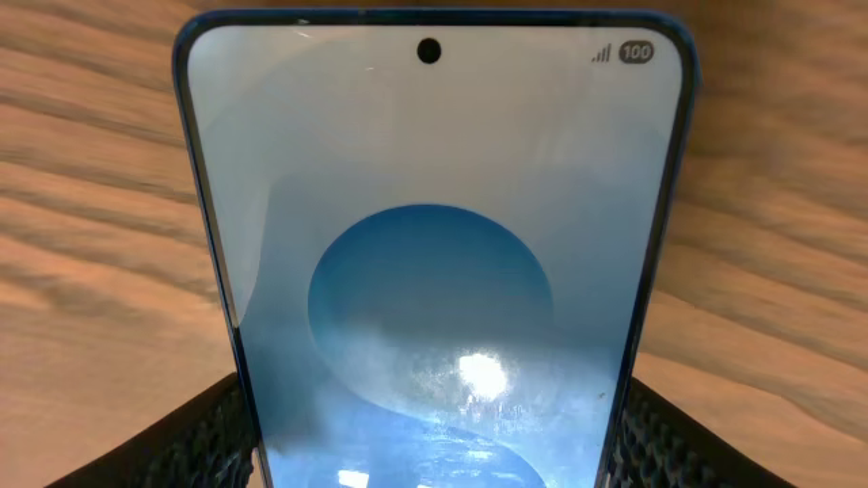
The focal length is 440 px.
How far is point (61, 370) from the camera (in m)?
0.118
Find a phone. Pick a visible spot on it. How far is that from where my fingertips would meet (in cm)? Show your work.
Where the fingertips would meet: at (432, 400), depth ≈ 9.5 cm
Phone: at (436, 148), depth ≈ 6.8 cm
Forward = object depth - fingertip depth = 6.8 - 9.5 = -2.7 cm
Right of the fingertips ≈ 0.1 cm
Down from the fingertips ≈ -4.9 cm
Straight-line distance = √(forward² + right² + down²) = √((-2.7)² + 0.1² + (-4.9)²) = 5.6 cm
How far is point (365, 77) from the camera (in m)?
0.065
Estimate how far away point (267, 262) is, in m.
0.077
